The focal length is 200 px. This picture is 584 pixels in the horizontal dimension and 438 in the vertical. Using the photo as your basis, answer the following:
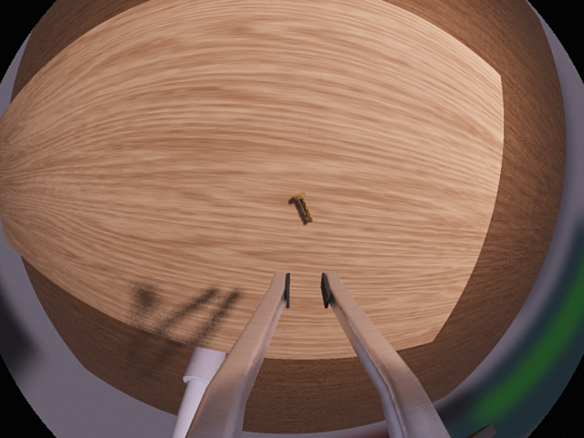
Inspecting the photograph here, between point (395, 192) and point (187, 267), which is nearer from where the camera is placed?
point (395, 192)

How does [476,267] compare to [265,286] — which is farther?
[476,267]

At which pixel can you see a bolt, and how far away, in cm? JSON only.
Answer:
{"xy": [304, 204], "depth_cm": 21.7}

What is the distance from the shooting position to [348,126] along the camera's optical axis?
0.200 meters

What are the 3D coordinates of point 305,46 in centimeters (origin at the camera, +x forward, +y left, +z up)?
(16.9, -1.5, 19.7)

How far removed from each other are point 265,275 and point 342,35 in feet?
1.055

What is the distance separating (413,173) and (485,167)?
17.4 centimetres

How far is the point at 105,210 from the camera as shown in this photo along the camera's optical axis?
21.5 cm

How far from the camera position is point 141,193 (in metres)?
0.212

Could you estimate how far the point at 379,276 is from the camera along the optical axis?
0.261 m

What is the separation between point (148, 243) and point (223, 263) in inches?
4.66

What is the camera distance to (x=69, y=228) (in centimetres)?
21.9

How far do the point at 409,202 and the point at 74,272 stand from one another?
0.669m

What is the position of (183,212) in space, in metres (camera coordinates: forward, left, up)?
(0.222, 0.133, 0.008)

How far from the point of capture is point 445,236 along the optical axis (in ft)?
0.813

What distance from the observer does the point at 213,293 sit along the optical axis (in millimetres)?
259

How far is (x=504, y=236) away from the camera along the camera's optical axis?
1064 millimetres
